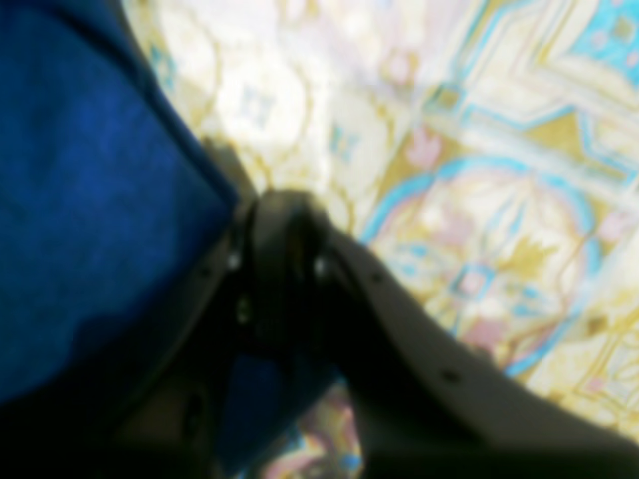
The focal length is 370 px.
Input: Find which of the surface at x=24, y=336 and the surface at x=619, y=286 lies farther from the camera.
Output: surface at x=619, y=286
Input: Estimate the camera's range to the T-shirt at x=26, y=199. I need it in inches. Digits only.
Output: 3.8
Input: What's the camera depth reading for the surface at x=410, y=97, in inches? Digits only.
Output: 4.1
